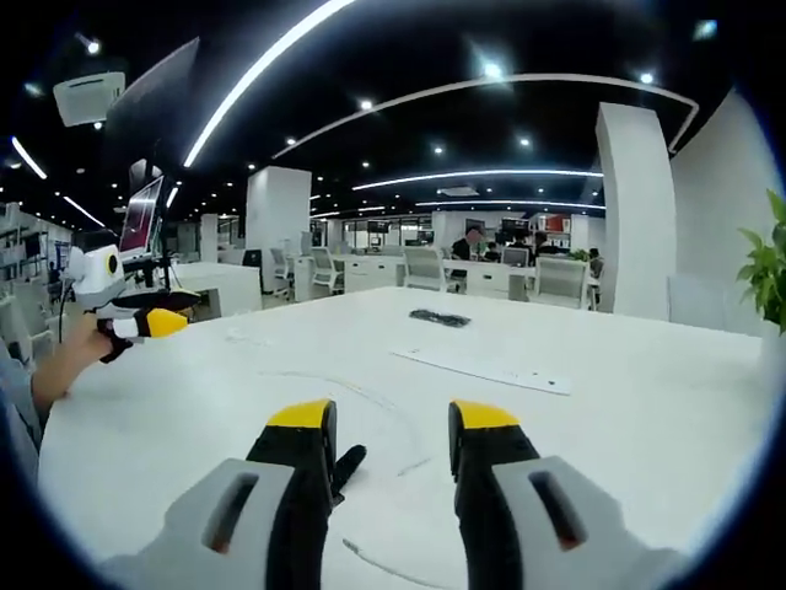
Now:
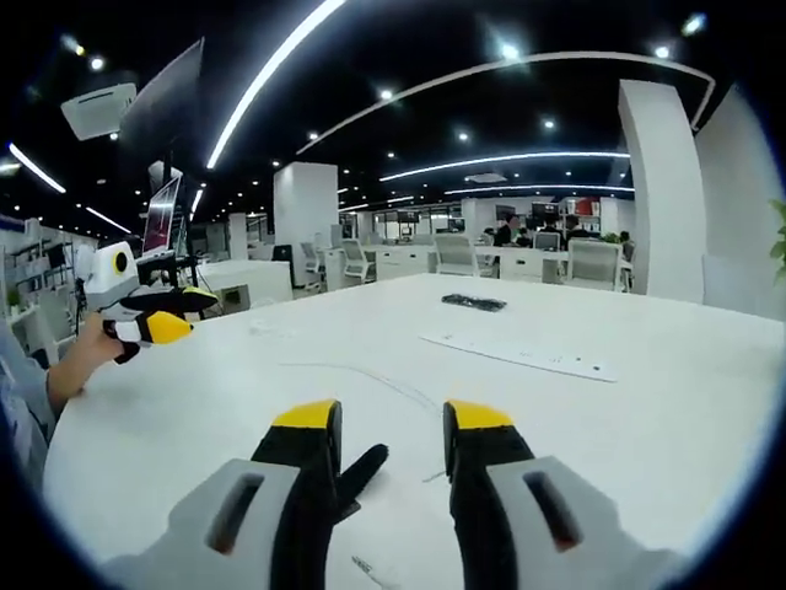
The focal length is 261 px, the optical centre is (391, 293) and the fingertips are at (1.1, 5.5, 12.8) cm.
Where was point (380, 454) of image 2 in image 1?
[359, 454]
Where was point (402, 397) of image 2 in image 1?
[374, 405]
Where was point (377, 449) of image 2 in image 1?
[356, 449]
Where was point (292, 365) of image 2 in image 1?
[271, 374]
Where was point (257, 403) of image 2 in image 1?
[236, 410]
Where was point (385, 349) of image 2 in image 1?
[357, 361]
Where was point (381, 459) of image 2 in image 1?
[359, 458]
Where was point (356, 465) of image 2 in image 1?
[340, 463]
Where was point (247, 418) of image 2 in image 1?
[227, 423]
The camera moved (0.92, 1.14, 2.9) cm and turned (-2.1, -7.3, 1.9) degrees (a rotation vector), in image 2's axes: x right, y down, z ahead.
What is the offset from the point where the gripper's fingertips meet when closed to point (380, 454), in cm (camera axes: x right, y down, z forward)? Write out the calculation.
Same point in image 1: (359, 454)
Lens distortion: too large to triangulate
Depth by eye ≈ 15.7 cm
Right of the camera ≈ -0.8 cm
Down from the camera ≈ 11.3 cm
From the fingertips = (right, down, depth) − fingertips = (-0.8, 11.3, 15.7) − (1.1, 5.5, 12.8) = (-1.9, 5.8, 2.9) cm
Between the fingers? no
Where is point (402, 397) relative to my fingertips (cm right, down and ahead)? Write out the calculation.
Same point in image 1: (374, 405)
Lens distortion: small
Corrected for the turn = (374, 405) rotated by (2.1, 7.3, -1.9) degrees = (411, 394)
Shift in x = 411 − 402 = 9 px, too small to triangulate
Depth by eye ≈ 24.9 cm
Right of the camera ≈ 1.1 cm
Down from the camera ≈ 10.6 cm
From the fingertips = (right, down, depth) − fingertips = (1.1, 10.6, 24.9) − (1.1, 5.5, 12.8) = (0.0, 5.1, 12.1) cm
Between the fingers? no
